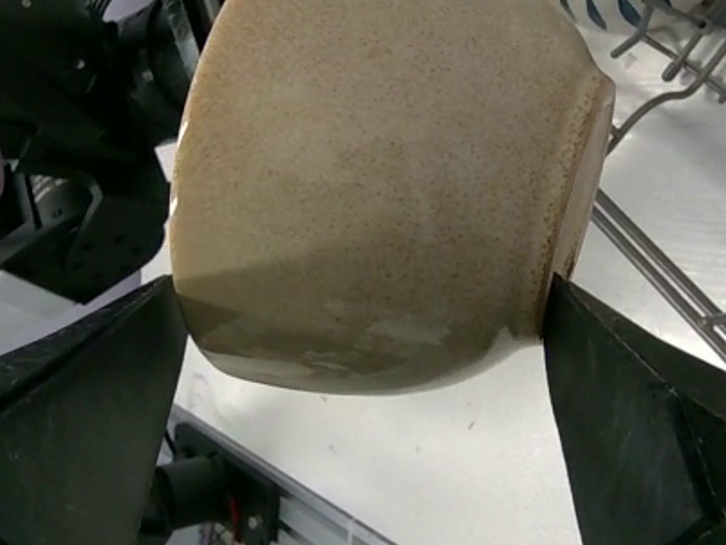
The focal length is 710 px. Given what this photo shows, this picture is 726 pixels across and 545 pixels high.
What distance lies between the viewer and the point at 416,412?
0.52 metres

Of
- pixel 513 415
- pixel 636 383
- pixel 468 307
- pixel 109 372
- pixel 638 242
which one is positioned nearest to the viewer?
pixel 636 383

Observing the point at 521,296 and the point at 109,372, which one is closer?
the point at 109,372

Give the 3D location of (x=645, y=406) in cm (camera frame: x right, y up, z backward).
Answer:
(3.6, -1.7, -9.0)

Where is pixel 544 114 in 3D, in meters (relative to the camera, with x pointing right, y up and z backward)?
(0.034, 0.030, -0.131)

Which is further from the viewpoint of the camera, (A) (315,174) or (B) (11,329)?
(B) (11,329)

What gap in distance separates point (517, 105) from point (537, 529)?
371 mm

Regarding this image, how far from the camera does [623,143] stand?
377 mm

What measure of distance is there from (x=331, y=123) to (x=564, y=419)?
0.223ft

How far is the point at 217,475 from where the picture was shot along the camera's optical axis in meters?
0.71

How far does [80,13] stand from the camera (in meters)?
0.26

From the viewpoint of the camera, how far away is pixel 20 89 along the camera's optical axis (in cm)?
24.8

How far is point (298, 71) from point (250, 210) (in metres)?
0.03

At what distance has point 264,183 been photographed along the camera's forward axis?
122mm

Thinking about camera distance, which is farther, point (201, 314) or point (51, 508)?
point (201, 314)

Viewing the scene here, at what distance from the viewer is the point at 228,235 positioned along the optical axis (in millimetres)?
124

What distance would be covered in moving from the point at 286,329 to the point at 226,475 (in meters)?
0.62

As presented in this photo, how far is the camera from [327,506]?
23.88 inches

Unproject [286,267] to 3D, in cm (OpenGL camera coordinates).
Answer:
(-1.3, 0.1, -12.6)

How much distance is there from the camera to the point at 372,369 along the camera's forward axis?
0.14 metres

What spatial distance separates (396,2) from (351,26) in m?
0.01

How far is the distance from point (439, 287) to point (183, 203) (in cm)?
4.8

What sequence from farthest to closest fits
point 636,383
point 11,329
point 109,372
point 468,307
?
point 11,329, point 468,307, point 109,372, point 636,383
